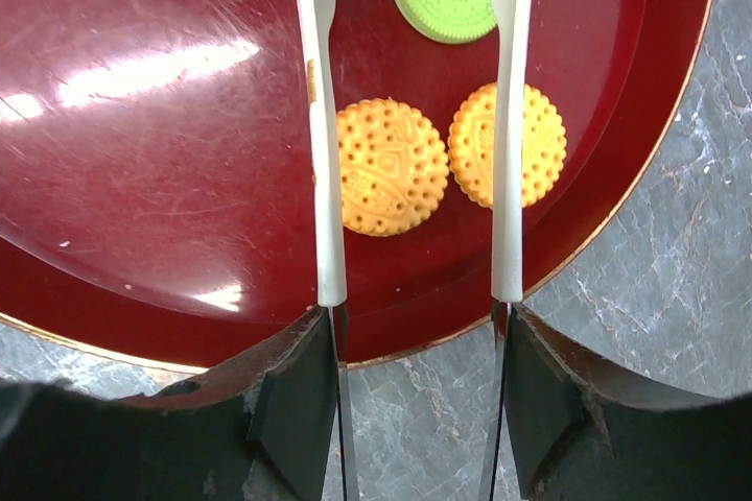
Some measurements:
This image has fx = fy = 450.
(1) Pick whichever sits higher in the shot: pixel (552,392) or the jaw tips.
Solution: The jaw tips
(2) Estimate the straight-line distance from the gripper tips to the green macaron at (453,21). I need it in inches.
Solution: 3.9 in
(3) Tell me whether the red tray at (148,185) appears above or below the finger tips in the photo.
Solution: Above
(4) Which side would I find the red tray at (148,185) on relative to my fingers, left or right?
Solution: Left
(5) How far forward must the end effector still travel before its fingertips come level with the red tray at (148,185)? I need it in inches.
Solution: 1.2 in
